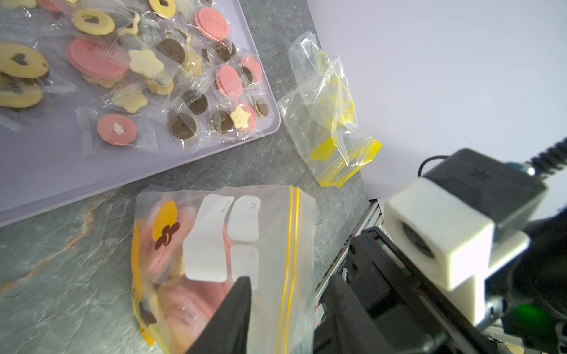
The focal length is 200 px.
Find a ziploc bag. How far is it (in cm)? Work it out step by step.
Position in the image: (335, 148)
Edges: (287, 127), (350, 96)
Apparent size = sqrt((350 - 287)^2 + (127 - 96)^2) = 70 px
True size: about 13.0 cm
Depth = focal length * true size / apparent size = 200 * 13.0 / 70 = 37.1 cm
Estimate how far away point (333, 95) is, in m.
0.341
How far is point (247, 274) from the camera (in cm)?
10.3
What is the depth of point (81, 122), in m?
0.187
